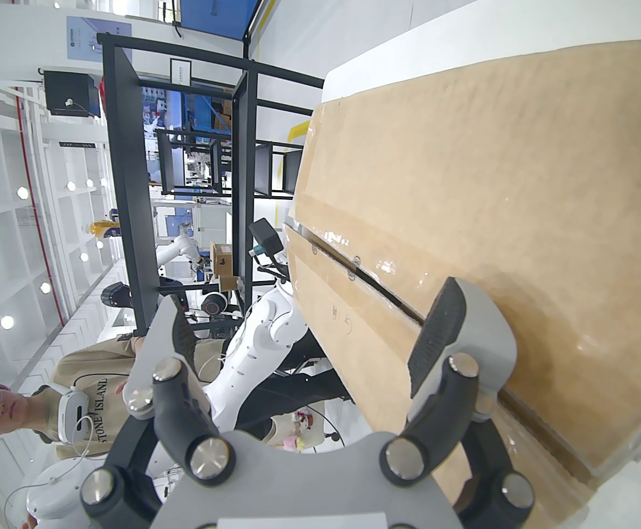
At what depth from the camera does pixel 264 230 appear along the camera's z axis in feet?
1.359

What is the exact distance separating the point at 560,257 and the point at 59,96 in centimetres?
489.7

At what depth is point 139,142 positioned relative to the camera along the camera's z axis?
2.683 ft

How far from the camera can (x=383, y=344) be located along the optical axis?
168mm

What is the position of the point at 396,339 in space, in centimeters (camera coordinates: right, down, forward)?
(4.4, 4.6, 15.5)

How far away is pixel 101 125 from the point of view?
3809 millimetres

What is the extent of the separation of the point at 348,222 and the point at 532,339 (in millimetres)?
143

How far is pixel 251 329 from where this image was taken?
19.32 inches

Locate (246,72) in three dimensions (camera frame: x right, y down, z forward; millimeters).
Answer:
(-205, -521, 704)

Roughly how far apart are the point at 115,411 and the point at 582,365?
1087 mm

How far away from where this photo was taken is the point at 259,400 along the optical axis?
0.865 metres

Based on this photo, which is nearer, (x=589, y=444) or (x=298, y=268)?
(x=589, y=444)

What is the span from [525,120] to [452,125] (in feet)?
0.117

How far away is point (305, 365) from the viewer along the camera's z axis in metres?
1.051

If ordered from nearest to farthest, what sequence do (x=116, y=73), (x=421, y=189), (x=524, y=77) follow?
1. (x=524, y=77)
2. (x=421, y=189)
3. (x=116, y=73)

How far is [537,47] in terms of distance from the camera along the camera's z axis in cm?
22.4

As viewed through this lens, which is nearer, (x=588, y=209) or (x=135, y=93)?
(x=588, y=209)

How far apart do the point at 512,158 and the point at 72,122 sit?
18.363ft

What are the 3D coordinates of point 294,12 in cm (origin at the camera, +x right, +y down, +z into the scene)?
(-23.8, -222.9, 224.2)

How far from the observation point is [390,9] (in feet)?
4.063

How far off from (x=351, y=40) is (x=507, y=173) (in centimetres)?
194.0

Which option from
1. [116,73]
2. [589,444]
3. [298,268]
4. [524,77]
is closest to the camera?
[589,444]
